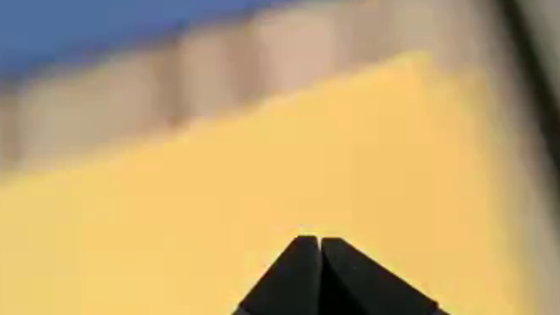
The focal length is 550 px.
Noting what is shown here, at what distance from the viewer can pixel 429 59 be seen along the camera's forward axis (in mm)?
335

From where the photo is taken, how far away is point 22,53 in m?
0.362

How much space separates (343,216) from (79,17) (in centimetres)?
21.6

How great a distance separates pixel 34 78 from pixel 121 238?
124 mm

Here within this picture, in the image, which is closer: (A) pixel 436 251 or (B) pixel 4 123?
(A) pixel 436 251

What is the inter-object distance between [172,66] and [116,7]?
0.057m

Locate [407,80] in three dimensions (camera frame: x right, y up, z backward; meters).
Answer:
(0.077, 0.046, -0.333)

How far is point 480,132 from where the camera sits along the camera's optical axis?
1.057ft

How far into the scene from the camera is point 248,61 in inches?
13.63

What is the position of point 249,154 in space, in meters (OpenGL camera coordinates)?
(-0.018, 0.002, -0.333)

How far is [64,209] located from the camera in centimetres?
33.7

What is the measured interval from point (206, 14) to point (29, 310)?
21.4cm

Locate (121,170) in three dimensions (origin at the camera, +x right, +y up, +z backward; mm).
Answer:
(-99, -9, -339)

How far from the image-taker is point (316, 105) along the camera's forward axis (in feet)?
1.100

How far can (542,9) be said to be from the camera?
0.329 metres

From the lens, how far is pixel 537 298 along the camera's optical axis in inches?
11.80

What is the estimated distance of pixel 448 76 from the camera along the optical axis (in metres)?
0.331

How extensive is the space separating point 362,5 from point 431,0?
42mm

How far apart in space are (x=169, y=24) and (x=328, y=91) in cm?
11.2

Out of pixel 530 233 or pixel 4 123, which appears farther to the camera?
pixel 4 123
